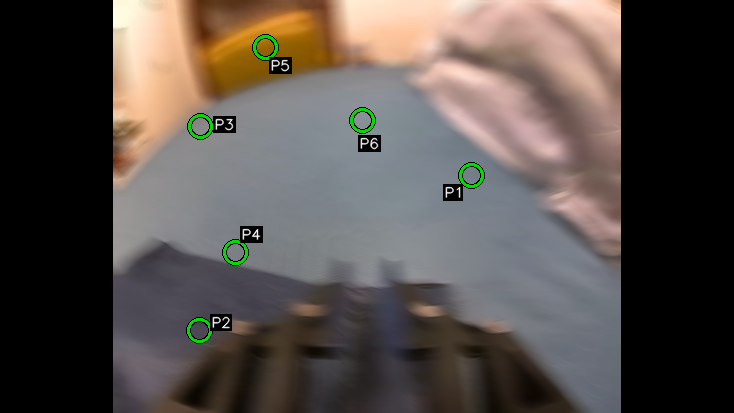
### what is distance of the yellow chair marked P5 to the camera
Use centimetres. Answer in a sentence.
The picture puts the yellow chair marked P5 at a depth of 107.7 cm.

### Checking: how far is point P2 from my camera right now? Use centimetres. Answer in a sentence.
Point P2 appears at a camera distance of 13.4 cm.

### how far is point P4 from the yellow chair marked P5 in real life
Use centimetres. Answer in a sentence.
Between the yellow chair marked P5 and point P4, the distance is 148.2 cm.

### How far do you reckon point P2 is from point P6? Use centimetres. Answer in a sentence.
The actual distance between point P2 and point P6 is close to 48.6 cm.

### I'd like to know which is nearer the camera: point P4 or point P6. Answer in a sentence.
Of point P4 and point P6, the one in front from the camera's view is point P4.

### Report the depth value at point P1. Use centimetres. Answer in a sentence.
Seen from the camera, point P1 lies at a depth of 30.8 cm.

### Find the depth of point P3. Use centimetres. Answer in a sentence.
The picture puts point P3 at a depth of 70.8 cm.

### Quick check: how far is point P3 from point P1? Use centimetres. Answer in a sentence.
The straight-line distance between point P3 and point P1 is 99.0 cm.

